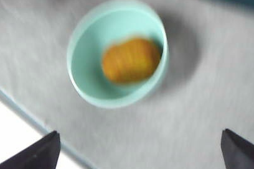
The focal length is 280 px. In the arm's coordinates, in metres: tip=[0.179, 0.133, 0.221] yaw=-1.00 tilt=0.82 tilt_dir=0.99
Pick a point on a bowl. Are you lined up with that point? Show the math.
Bowl: pixel (86, 61)
Spot straight below the gripper: (215, 163)
Error right in the picture ≈ -0.132 m
Error up in the picture ≈ 0.115 m
Picture right, in the arm's axes = (cos(yaw), sin(yaw)) = (cos(-1.00), sin(-1.00)) = (0.540, -0.841)
Picture up, in the arm's axes = (-sin(yaw), cos(yaw)) = (0.841, 0.540)
Move = error right × picture right + error up × picture up = -0.132 × (0.540, -0.841) + 0.115 × (0.841, 0.540) = (0.025, 0.173) m
New position = tip + move = (0.179, 0.133) + (0.025, 0.173) = (0.204, 0.306) m
Length of the move = √(0.025² + 0.173²) = 0.175 m
Lined up (within 0.02 m)? 0.175 ≥ 0.02, so no
